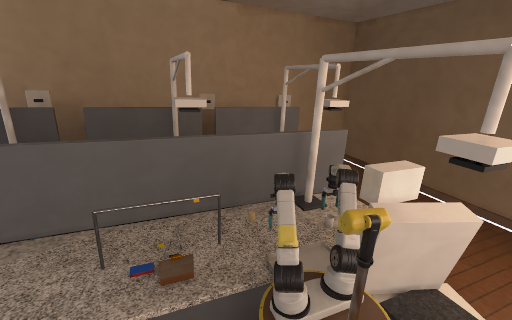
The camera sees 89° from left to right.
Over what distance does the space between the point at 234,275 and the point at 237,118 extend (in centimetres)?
289.9

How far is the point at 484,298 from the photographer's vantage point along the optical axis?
2.435 meters

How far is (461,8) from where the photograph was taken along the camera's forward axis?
4006mm

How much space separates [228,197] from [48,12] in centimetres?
407.5

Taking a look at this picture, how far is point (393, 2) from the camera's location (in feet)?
14.232

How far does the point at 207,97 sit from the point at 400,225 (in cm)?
426.6

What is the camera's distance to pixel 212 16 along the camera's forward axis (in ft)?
15.404

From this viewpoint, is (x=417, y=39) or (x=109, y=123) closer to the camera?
(x=109, y=123)

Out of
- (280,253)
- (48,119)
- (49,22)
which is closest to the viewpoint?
(280,253)

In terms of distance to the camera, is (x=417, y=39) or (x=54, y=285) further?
(x=417, y=39)

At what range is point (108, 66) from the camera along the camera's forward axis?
14.106 feet

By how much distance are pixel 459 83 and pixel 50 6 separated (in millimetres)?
6345

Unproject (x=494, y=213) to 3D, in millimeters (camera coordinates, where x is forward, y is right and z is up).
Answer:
(3815, 3513, -788)

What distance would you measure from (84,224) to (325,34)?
225.05 inches

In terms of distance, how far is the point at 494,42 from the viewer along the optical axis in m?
1.053

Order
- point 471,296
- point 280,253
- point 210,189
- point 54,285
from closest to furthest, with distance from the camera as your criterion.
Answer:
point 280,253 → point 54,285 → point 210,189 → point 471,296

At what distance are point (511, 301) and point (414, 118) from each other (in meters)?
3.260

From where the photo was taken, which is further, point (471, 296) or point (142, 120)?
point (142, 120)

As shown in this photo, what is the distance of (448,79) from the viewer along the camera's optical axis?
4256mm

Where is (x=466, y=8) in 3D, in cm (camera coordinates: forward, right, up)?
(394.6, 320.7, 230.8)

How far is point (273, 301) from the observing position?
113.9 cm

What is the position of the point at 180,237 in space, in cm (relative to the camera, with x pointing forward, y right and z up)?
(183.8, -53.6, -55.0)

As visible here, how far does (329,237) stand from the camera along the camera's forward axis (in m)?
1.918
